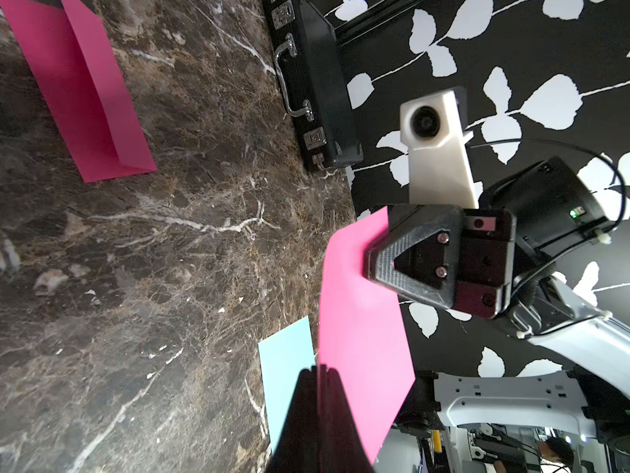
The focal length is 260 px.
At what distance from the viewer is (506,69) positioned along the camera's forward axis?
57.0 centimetres

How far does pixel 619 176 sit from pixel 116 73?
0.797 metres

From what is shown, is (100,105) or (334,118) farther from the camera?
(334,118)

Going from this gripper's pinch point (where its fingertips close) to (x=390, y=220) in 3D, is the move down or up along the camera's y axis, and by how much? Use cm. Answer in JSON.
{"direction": "up", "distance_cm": 5.6}

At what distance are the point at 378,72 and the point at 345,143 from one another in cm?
30.3

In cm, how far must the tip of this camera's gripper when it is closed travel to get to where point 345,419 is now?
2.7

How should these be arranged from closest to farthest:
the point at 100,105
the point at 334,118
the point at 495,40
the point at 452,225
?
the point at 452,225
the point at 100,105
the point at 334,118
the point at 495,40

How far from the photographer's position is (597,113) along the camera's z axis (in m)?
0.520

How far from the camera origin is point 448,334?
754 mm

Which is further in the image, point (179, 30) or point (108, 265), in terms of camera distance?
point (179, 30)

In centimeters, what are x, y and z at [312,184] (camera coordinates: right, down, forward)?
(-0.4, -9.5, 51.1)

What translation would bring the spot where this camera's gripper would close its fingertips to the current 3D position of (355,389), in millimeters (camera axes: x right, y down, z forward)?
(16, 18, 27)

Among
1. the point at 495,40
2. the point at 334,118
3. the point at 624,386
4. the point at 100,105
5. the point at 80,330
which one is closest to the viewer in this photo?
the point at 80,330

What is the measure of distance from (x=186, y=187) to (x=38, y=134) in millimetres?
106

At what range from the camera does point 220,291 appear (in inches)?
11.02

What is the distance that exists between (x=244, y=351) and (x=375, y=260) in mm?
223

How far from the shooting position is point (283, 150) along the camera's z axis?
1.433ft

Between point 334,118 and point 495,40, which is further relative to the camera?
point 495,40

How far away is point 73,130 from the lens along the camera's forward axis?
7.51 inches

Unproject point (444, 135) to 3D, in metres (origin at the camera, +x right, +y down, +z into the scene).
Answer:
(0.084, -0.061, 0.167)

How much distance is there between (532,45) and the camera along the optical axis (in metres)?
0.544

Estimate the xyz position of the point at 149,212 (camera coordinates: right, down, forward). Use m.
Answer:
(-0.141, -0.020, 0.229)

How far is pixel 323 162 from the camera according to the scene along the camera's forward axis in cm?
47.6

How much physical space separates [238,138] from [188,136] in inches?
3.04

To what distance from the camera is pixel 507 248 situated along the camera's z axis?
0.509 feet

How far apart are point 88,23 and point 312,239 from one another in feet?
1.169

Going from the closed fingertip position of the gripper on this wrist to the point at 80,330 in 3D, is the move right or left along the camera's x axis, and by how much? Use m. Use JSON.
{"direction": "left", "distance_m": 0.155}
